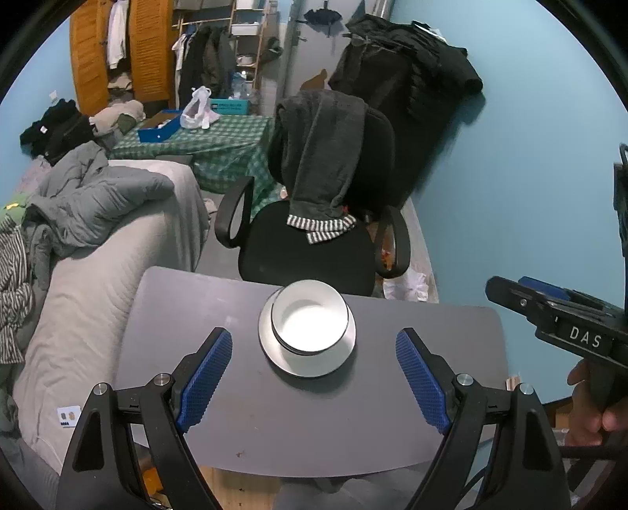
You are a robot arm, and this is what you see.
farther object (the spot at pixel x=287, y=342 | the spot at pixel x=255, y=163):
The spot at pixel x=255, y=163
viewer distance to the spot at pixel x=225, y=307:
0.45 m
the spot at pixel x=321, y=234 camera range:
0.86 m
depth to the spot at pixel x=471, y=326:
0.53 m
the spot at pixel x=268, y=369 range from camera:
0.40 m
